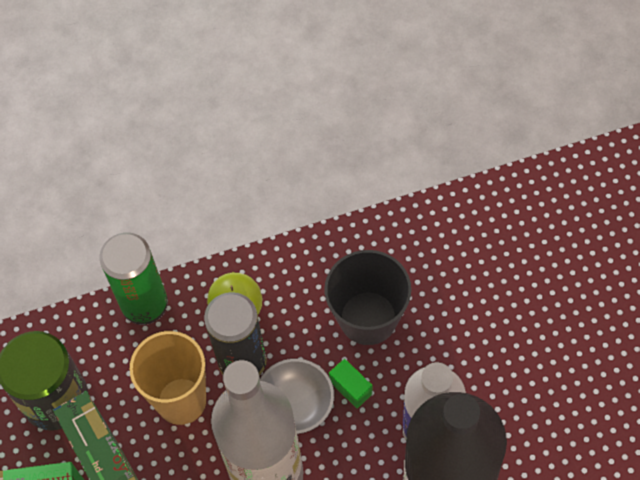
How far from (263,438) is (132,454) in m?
0.265

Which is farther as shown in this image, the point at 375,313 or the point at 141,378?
the point at 375,313

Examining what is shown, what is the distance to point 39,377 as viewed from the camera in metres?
1.333

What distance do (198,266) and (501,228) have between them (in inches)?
13.67

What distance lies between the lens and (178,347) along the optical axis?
1.374m

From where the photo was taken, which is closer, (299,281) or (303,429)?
(303,429)

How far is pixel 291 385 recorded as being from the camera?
1431 mm

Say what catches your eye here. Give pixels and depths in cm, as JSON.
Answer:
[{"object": "cup", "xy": [171, 376], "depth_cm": 142.9}, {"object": "can", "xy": [134, 278], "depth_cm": 135.9}]

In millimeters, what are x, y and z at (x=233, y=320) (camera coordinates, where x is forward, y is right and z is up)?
(1326, -87, -81)

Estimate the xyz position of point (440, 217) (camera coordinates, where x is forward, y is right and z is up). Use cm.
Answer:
(151.6, 13.8, 2.6)

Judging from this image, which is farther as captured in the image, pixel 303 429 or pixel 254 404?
pixel 303 429

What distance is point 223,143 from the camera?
8.235 feet

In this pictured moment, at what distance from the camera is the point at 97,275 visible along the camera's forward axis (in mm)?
2401

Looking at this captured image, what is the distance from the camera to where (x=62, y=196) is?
2474mm

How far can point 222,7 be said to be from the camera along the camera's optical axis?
264.5cm

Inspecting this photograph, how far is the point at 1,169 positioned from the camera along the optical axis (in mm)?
2504

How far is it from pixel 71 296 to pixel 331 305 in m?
1.093

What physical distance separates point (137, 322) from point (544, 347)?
17.62 inches
